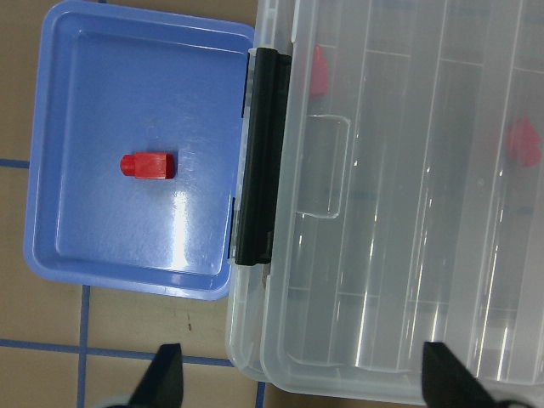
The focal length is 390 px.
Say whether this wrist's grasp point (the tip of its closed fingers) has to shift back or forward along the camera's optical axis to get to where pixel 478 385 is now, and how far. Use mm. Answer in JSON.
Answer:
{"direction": "back", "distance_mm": 47}

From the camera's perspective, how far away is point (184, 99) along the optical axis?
1.590ft

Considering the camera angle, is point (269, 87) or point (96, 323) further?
point (96, 323)

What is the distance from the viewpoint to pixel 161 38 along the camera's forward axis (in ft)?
1.552

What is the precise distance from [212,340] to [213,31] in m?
0.382

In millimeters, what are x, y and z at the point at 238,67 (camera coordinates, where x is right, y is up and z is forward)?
(-46, 167, 482)

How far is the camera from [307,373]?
0.334 metres

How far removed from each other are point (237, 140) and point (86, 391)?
387 millimetres

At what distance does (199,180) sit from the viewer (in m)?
0.494

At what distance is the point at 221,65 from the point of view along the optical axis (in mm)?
481

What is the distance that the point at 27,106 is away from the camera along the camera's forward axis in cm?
48.3

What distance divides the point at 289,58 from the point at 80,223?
0.344 meters

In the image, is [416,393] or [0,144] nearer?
[416,393]

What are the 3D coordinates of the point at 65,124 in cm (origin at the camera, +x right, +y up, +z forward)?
(-26.0, 9.8, 48.4)

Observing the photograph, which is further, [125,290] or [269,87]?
[125,290]

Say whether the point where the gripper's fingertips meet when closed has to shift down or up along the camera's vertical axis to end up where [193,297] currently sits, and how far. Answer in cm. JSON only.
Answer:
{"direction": "down", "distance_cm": 5.8}

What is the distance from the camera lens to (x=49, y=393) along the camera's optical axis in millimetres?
519

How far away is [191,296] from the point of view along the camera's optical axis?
48.3cm

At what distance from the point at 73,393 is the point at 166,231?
0.252 meters

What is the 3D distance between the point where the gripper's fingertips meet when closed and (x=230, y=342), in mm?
191

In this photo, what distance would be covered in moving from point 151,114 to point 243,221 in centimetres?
23.9

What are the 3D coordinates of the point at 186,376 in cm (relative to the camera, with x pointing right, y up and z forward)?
(-11.7, -22.8, 51.8)

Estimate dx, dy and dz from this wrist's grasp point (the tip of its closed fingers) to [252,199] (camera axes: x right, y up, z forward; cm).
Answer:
(-3.1, 6.2, 16.4)

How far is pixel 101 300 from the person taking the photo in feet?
1.661

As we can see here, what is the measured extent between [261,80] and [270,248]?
0.139m
